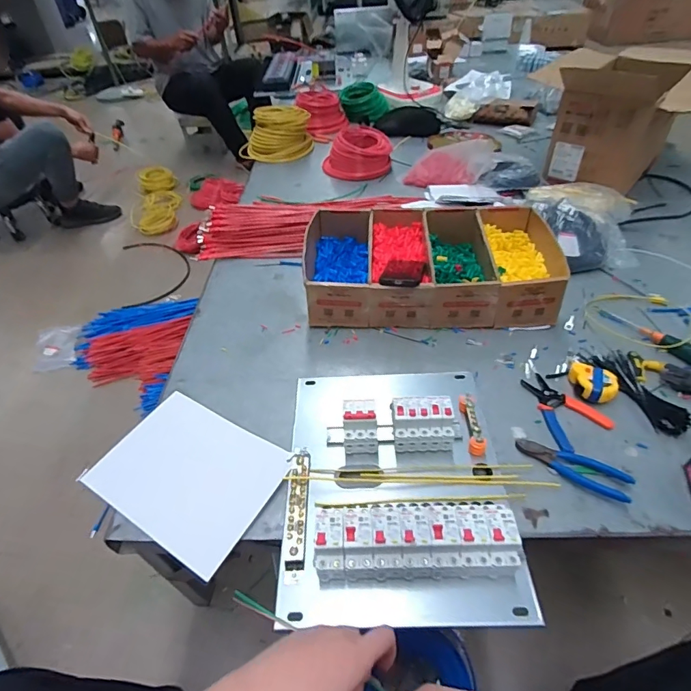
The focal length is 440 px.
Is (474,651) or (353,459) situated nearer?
(353,459)

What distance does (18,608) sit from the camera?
0.988 m

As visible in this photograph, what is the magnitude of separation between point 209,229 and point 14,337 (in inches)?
41.93

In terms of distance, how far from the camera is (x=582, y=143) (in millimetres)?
1335

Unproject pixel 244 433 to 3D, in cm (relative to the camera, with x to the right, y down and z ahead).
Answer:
(-17.7, 15.5, 76.4)

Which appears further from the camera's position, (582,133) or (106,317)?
(106,317)

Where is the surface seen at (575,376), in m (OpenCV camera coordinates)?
(0.426, 0.057, 0.805)

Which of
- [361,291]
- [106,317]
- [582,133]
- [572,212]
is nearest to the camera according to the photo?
[361,291]

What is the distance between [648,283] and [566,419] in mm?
546

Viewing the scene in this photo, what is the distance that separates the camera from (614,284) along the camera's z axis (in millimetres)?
1044

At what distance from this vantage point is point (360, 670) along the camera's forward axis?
1.286 ft

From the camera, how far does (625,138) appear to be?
1249 millimetres

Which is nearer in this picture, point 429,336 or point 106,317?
point 429,336

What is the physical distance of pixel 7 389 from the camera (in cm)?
160.5

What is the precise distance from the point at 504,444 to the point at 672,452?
269 millimetres

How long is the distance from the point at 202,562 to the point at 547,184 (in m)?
1.446

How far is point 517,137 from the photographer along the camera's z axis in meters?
1.786

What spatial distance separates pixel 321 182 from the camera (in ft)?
5.051

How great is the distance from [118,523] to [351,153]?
1358mm

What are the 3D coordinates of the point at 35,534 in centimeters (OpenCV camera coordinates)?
(-77.1, 46.9, 108.3)

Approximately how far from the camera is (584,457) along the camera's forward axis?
0.691 meters

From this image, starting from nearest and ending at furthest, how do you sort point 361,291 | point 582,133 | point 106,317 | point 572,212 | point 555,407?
point 555,407 → point 361,291 → point 572,212 → point 582,133 → point 106,317

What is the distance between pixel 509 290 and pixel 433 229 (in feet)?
1.050
